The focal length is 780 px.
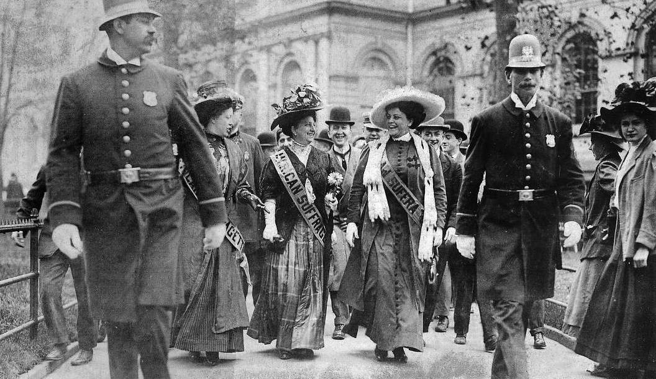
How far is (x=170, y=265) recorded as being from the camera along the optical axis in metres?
4.20

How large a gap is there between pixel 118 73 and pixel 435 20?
22670 mm

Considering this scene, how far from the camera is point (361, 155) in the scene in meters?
7.51

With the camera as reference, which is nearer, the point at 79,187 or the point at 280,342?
the point at 79,187

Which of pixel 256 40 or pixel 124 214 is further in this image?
pixel 256 40

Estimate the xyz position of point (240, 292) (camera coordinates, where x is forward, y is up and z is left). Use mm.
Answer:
(6930, -915, 772)

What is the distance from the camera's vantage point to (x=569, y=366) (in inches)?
275

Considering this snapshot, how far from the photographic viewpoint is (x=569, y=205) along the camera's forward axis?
5730 mm

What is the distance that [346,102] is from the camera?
24641 mm

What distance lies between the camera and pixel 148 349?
13.9ft

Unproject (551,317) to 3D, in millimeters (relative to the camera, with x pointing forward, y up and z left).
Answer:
(8867, -1452, -2528)

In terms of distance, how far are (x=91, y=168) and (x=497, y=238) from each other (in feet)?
9.70

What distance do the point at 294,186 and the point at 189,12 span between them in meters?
2.66

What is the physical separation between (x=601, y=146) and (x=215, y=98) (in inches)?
141

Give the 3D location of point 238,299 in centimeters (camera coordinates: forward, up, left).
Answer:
(687, -97, 79)

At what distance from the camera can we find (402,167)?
285 inches

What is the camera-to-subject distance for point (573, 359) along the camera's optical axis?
7285 mm

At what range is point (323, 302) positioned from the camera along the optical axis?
7367mm

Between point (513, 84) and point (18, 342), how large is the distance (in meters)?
4.67

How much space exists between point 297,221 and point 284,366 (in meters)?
1.42

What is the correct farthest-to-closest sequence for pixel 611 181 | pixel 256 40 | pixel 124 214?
pixel 256 40
pixel 611 181
pixel 124 214

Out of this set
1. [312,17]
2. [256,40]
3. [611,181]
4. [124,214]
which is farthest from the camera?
[312,17]

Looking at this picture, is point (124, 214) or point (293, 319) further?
point (293, 319)
